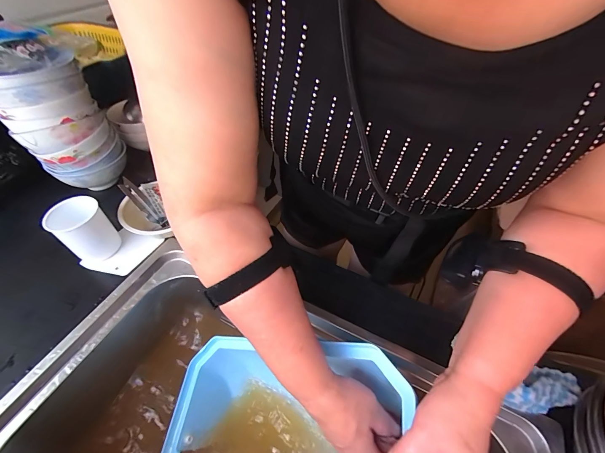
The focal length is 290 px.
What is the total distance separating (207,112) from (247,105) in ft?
0.102

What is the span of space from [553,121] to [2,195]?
0.749 m

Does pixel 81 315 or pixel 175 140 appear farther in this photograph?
pixel 81 315

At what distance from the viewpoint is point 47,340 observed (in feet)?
1.239

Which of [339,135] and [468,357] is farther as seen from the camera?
[468,357]

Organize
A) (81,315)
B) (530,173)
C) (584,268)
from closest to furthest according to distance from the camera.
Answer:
(530,173) < (584,268) < (81,315)

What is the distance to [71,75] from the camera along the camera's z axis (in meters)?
0.431

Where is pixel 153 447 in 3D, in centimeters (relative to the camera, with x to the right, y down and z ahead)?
(-21.2, 31.5, 41.5)

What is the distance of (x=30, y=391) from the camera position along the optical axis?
13.32 inches

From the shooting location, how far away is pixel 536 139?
17.3 centimetres

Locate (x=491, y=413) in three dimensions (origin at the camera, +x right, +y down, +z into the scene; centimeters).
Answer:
(15.8, 15.7, 24.4)

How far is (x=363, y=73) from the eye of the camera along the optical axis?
174 mm

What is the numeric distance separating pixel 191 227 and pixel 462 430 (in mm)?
280

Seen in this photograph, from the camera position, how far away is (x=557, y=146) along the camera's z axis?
0.176 meters

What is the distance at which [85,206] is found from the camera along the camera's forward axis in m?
0.413

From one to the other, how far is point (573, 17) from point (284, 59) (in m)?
0.147

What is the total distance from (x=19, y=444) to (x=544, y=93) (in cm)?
56.7

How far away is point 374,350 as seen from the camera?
1.034 feet

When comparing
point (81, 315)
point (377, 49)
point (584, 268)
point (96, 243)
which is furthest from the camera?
point (96, 243)

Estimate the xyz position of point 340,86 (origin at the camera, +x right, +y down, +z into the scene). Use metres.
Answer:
(0.024, -0.088, 0.184)

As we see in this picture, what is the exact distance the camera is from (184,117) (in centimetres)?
20.3

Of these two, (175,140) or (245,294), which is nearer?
(175,140)
